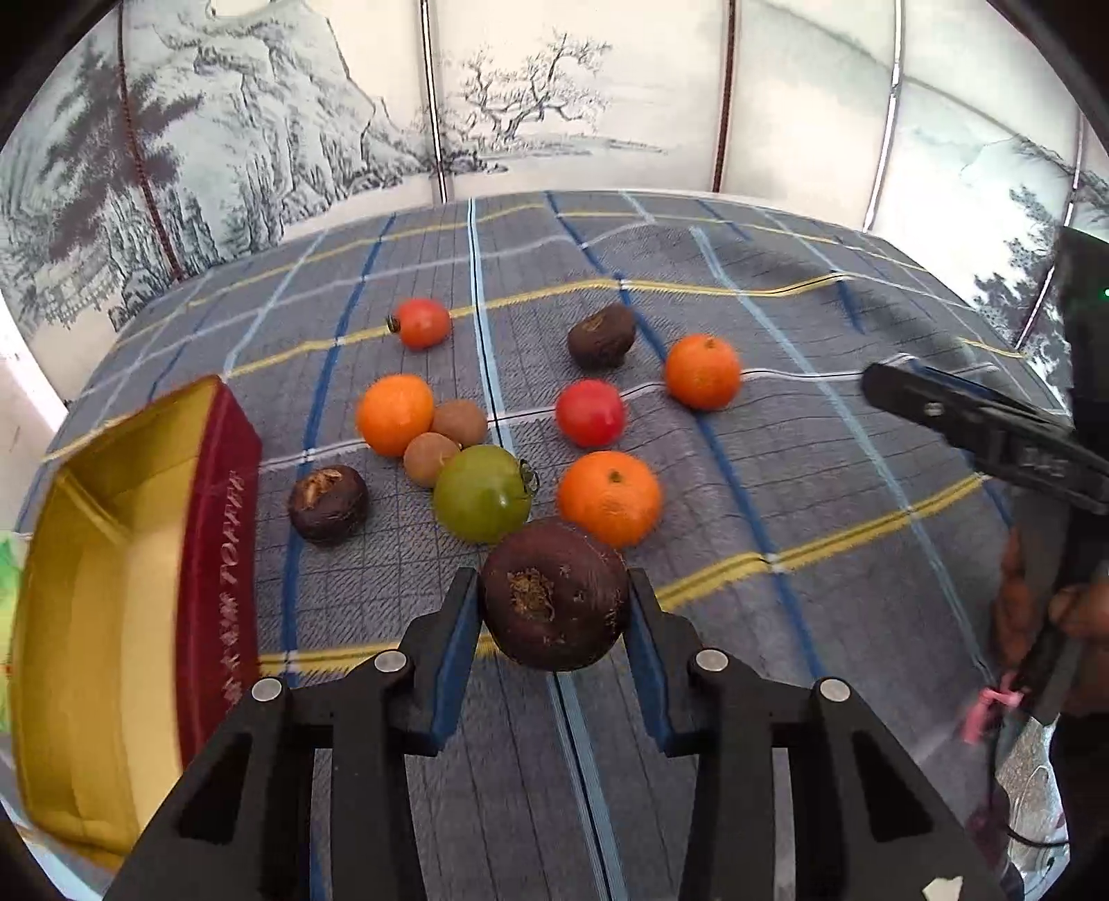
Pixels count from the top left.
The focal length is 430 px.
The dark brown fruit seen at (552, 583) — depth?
9.9cm
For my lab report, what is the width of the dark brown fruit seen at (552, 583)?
3.8cm
